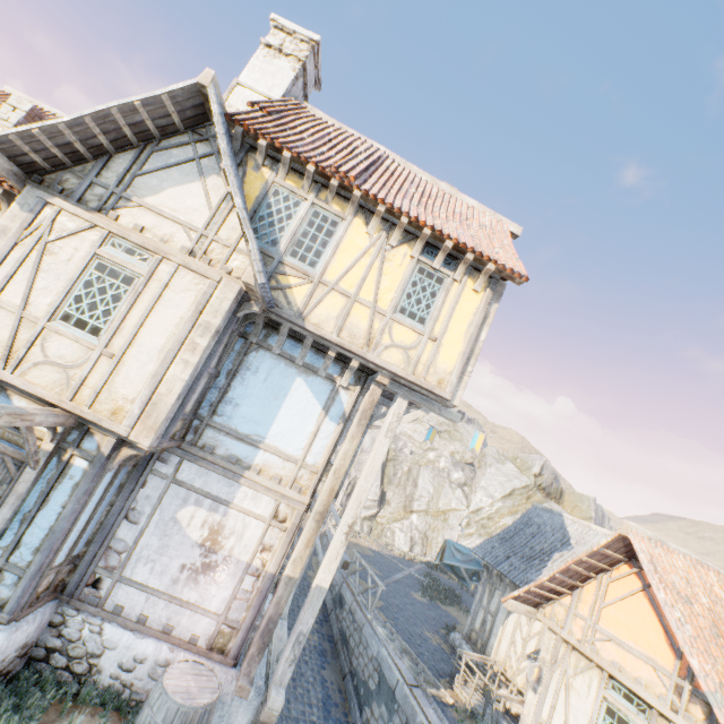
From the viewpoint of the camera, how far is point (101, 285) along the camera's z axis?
19.9 feet

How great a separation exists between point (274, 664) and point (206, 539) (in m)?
2.77

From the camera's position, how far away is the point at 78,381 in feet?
18.7

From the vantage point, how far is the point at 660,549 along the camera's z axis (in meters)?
7.96

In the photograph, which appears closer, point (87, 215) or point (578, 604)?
point (87, 215)

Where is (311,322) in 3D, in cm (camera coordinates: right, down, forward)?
(-98, -76, 702)

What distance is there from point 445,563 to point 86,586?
16.5m

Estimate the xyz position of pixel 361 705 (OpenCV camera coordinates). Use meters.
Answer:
(-0.02, 10.64, 11.22)

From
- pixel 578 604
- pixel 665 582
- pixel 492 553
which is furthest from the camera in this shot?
pixel 492 553

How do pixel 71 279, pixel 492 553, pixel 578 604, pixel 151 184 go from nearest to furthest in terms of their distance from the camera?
1. pixel 71 279
2. pixel 151 184
3. pixel 578 604
4. pixel 492 553

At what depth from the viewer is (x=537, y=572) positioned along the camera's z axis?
13.0m

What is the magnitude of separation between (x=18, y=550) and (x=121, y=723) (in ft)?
10.4

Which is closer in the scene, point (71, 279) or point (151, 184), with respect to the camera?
point (71, 279)

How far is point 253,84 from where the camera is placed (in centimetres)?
947

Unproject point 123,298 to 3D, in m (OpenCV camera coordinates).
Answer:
(-3.99, -1.07, 6.06)

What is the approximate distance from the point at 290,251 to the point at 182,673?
24.1 feet

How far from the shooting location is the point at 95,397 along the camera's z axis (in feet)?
18.7

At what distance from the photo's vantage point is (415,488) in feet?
128

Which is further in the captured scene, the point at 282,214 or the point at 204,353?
the point at 282,214

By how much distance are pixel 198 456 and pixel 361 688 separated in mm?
10350

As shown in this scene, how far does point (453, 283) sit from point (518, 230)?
4.44 meters

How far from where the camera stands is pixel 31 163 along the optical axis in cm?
626

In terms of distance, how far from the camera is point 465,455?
4291cm
